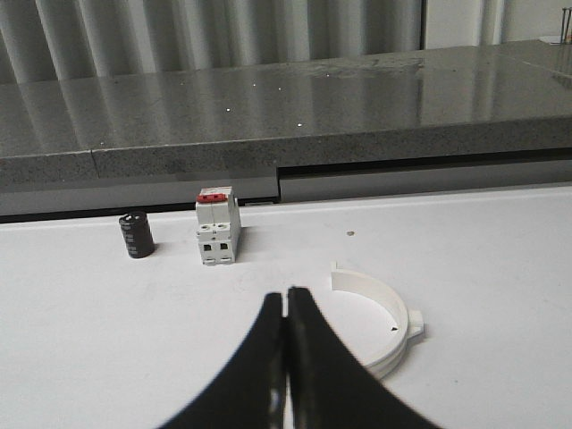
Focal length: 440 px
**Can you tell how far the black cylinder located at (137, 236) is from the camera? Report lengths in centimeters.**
49.2 cm from the camera.

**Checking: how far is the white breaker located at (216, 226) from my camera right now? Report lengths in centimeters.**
About 46.4 cm from the camera.

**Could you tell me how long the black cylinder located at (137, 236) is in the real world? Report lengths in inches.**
My estimate is 2.1 in.

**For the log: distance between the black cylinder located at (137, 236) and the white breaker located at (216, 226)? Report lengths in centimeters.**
I get 9.7 cm.

